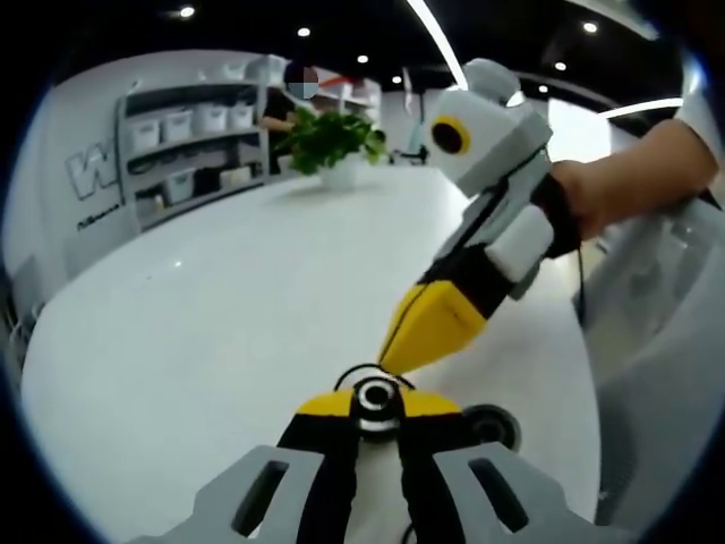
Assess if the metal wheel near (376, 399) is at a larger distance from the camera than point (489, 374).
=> nope
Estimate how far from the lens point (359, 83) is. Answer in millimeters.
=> approximately 3268 millimeters
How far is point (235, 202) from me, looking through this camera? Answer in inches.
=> approximately 30.7 inches
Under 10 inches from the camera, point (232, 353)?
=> yep
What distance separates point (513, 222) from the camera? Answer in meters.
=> approximately 0.085 meters
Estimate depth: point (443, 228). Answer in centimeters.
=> approximately 41.0 centimeters
